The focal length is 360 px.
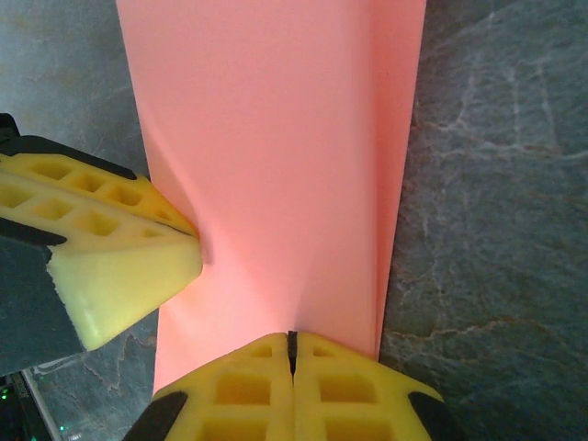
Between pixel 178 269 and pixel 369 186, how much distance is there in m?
0.06

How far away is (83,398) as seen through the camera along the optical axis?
24.5cm

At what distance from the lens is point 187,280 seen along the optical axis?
111mm

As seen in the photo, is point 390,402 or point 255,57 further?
point 255,57

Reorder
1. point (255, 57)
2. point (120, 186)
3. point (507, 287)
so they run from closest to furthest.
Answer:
point (507, 287), point (255, 57), point (120, 186)

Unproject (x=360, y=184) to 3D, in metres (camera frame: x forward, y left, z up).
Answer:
(0.076, -0.013, 0.007)

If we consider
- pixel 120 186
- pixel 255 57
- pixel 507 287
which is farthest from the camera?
pixel 120 186

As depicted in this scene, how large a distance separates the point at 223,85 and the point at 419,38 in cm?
5.6

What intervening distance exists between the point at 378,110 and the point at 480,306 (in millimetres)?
42

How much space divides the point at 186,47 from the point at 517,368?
0.389ft

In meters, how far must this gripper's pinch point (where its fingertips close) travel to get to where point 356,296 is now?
0.03

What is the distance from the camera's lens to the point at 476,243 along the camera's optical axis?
6.3 centimetres

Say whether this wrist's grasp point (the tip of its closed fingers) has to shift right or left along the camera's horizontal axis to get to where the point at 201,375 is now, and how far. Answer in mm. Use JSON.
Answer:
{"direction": "left", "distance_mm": 19}

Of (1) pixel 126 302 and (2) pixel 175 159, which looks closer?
(1) pixel 126 302

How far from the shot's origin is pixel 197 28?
4.17 inches

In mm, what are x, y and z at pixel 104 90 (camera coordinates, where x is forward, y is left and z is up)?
(164, 89, 58)

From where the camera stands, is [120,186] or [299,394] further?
[120,186]

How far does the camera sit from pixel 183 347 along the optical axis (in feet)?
0.44

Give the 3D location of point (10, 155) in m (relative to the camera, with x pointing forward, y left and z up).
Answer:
(0.110, 0.089, 0.019)

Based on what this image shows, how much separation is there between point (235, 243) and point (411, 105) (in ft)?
0.20

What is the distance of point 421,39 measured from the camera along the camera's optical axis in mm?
66

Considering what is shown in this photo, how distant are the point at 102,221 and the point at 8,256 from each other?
0.077ft

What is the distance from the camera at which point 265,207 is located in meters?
0.10

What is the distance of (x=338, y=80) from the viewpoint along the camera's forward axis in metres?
0.08

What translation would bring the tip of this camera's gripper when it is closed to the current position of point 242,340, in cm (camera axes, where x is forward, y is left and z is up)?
(1.7, 1.7, -0.3)

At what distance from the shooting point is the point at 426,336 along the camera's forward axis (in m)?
0.07

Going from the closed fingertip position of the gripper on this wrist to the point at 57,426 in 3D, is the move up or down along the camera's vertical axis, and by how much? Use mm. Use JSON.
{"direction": "down", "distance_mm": 143}
